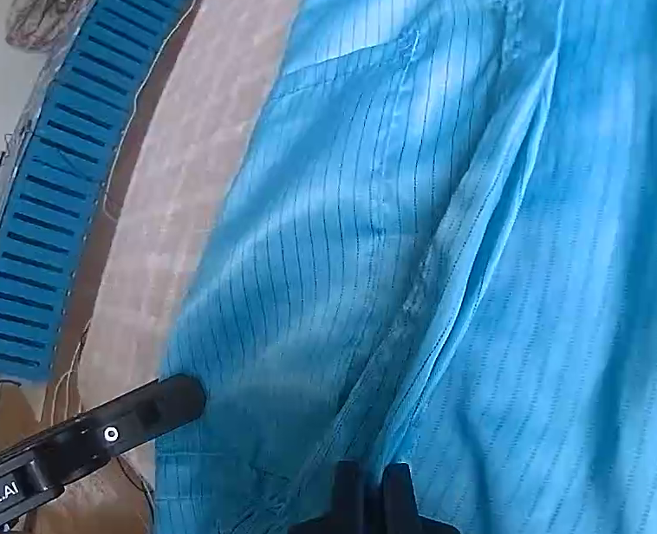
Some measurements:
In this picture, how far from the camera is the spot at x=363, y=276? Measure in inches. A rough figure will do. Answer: 6 inches.
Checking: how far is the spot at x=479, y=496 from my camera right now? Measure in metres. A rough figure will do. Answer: 0.11 metres.
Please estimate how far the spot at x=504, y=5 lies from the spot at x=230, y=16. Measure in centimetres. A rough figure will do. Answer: 31 centimetres.
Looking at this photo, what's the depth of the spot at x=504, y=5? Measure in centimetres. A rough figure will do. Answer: 14 centimetres.
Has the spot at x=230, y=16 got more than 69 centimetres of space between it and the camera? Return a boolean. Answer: False
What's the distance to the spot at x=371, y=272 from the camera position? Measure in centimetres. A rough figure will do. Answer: 15 centimetres.
